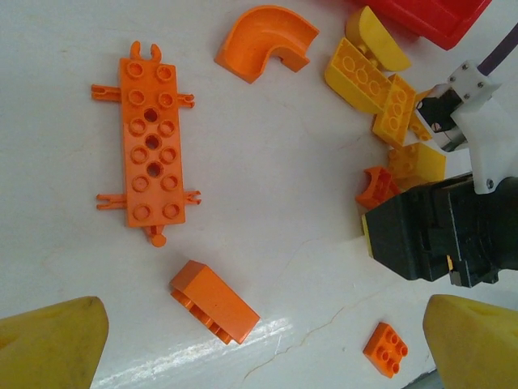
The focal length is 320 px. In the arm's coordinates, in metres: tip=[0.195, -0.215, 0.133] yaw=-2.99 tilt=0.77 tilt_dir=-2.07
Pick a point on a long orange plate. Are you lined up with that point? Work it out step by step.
Long orange plate: pixel (150, 146)
Where the gripper would land if lowered vertically: (175, 278)
Error right in the image ≈ -0.016 m
Error up in the image ≈ 0.076 m
Image right, in the arm's axes = (cos(yaw), sin(yaw)) = (cos(-2.99), sin(-2.99)) = (-0.989, -0.151)
Image up, in the arm's axes = (-sin(yaw), cos(yaw)) = (0.151, -0.989)
Move = error right × image right + error up × image up = -0.016 × (-0.989, -0.151) + 0.076 × (0.151, -0.989) = (0.027, -0.073) m
Target = tip + move = (0.195, -0.215) + (0.027, -0.073) = (0.222, -0.288) m
Distance to move = √(0.027² + (-0.073)²) = 0.078 m
Lined up (within 0.02 m)? 0.078 ≥ 0.02, so no
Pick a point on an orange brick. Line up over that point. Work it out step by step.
Orange brick: pixel (214, 301)
Where the gripper would land if lowered vertically: (175, 278)
Error right in the image ≈ 0.018 m
Error up in the image ≈ -0.013 m
Image right, in the arm's axes = (cos(yaw), sin(yaw)) = (cos(-2.99), sin(-2.99)) = (-0.989, -0.151)
Image up, in the arm's axes = (-sin(yaw), cos(yaw)) = (0.151, -0.989)
Move = error right × image right + error up × image up = 0.018 × (-0.989, -0.151) + (-0.013) × (0.151, -0.989) = (-0.020, 0.010) m
Target = tip + move = (0.195, -0.215) + (-0.020, 0.010) = (0.175, -0.205) m
Distance to move = √((-0.020)² + 0.010²) = 0.022 m
Already lined up (within 0.02 m)? 0.022 ≥ 0.02, so no
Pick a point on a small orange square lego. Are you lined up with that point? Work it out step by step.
Small orange square lego: pixel (385, 349)
Where the gripper would land if lowered vertically: (175, 278)
Error right in the image ≈ 0.176 m
Error up in the image ≈ -0.071 m
Image right, in the arm's axes = (cos(yaw), sin(yaw)) = (cos(-2.99), sin(-2.99)) = (-0.989, -0.151)
Image up, in the arm's axes = (-sin(yaw), cos(yaw)) = (0.151, -0.989)
Move = error right × image right + error up × image up = 0.176 × (-0.989, -0.151) + (-0.071) × (0.151, -0.989) = (-0.185, 0.044) m
Target = tip + move = (0.195, -0.215) + (-0.185, 0.044) = (0.010, -0.171) m
Distance to move = √((-0.185)² + 0.044²) = 0.190 m
Lined up (within 0.02 m)? 0.190 ≥ 0.02, so no
